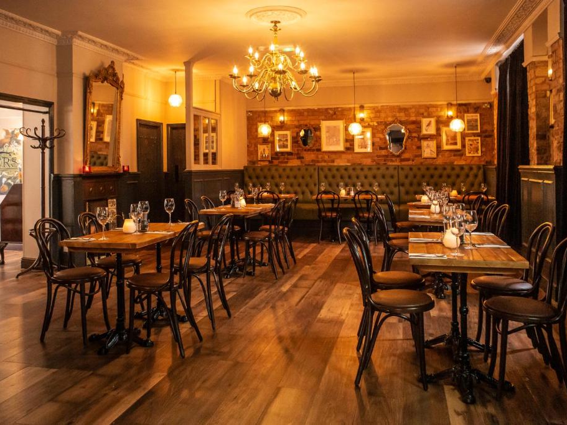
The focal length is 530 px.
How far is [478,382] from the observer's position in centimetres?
316

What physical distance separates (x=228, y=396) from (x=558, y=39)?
4.82 m

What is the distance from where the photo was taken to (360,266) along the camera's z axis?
10.6ft

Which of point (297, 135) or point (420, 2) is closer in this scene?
point (420, 2)

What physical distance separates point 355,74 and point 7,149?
22.4 feet

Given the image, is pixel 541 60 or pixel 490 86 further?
pixel 490 86

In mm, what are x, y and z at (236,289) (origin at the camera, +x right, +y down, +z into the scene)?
(-510, 832, 5717)

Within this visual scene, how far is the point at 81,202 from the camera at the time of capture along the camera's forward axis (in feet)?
24.0

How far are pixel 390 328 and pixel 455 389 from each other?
120 cm

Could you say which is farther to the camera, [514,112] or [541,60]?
[514,112]

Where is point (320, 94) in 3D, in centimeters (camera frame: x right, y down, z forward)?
(78, -251, 1131)

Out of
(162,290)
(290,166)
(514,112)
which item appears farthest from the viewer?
(290,166)

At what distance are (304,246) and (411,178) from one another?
3175mm

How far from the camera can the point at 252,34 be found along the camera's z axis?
726 centimetres

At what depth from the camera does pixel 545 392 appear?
3009mm

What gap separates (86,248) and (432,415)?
8.22 ft

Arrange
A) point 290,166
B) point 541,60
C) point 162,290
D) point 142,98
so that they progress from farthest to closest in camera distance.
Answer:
point 290,166 → point 142,98 → point 541,60 → point 162,290

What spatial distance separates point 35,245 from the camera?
7162 mm

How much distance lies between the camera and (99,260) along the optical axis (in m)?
4.74

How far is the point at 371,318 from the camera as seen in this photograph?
3280mm

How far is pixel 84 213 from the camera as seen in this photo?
4.82 m

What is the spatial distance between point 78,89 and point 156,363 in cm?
507

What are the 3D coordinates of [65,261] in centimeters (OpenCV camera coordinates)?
(-302, 67, 732)
